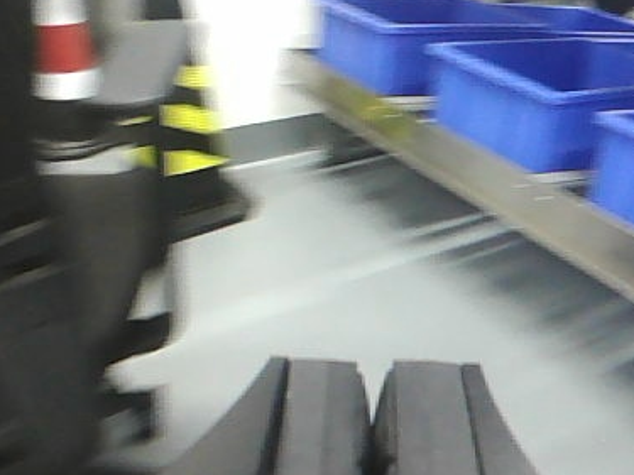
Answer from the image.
Question: Quick one: depth of the spot at column 0, row 306?
Answer: Somewhere near 0.83 m.

Question: Can you tell how far the spot at column 217, row 4 is from the camera?
Answer: 2.18 m from the camera.

Question: Estimate the camera's range to the spot at column 435, row 342.
Answer: About 1.65 m from the camera.

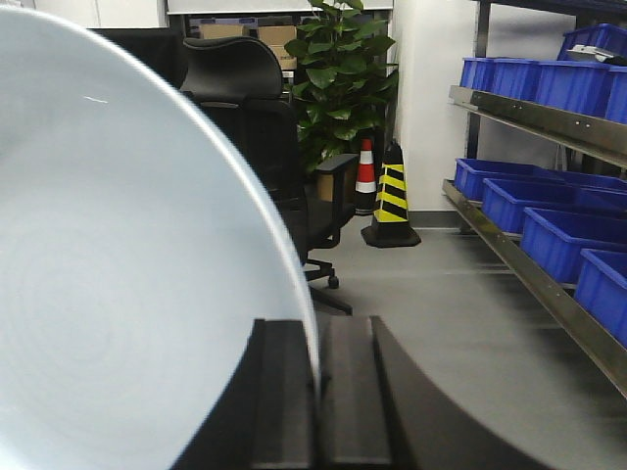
Question: Quick one: depth of the spot at column 160, row 366?
Answer: Somewhere near 0.15 m.

Question: Can you tell how far the spot at column 257, row 327 is from the camera?
Answer: 0.10 m from the camera.

Question: Estimate the camera's range to the plate @ column 127, row 273.
Answer: About 0.15 m from the camera.

